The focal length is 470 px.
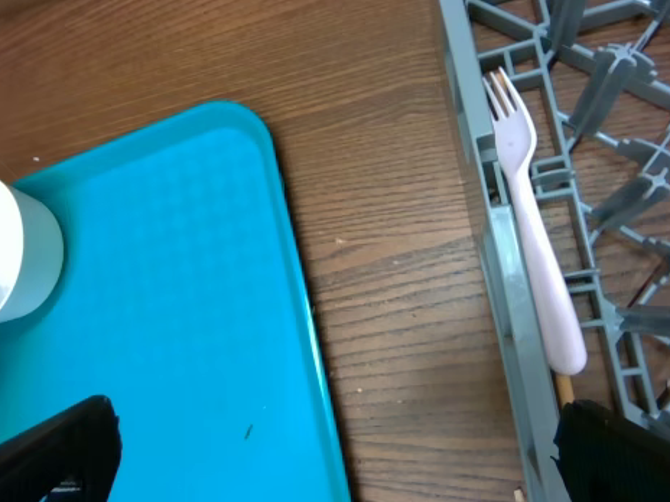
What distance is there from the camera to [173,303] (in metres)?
0.34

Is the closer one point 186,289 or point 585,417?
point 585,417

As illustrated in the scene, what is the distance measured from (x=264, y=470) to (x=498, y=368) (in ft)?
0.53

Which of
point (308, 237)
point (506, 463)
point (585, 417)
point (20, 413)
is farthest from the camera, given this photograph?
point (20, 413)

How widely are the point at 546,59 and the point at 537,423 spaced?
0.20 meters

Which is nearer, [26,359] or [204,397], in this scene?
[204,397]

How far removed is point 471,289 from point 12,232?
34.9 cm

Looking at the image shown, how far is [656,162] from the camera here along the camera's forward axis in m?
0.23

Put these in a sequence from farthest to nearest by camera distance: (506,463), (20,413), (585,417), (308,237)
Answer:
(20,413) > (308,237) > (506,463) > (585,417)

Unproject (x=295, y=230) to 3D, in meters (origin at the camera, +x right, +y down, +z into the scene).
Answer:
(-0.027, -0.014, 0.318)

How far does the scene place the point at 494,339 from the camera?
27.1 centimetres

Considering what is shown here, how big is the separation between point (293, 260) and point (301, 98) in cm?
11.8

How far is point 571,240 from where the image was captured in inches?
10.26

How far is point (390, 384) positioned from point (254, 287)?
110 mm

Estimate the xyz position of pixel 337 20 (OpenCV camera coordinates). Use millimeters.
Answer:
(2, -162, 328)

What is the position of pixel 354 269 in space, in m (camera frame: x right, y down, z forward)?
(0.013, 0.012, 0.302)

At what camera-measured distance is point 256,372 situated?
1.019 feet

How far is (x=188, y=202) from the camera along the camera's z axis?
0.34m

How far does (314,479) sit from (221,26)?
13.03 inches

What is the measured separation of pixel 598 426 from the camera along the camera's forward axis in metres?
0.08

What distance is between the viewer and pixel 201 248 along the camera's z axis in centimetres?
33.6

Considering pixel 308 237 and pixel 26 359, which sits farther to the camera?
pixel 26 359

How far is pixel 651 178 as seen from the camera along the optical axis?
0.18 m
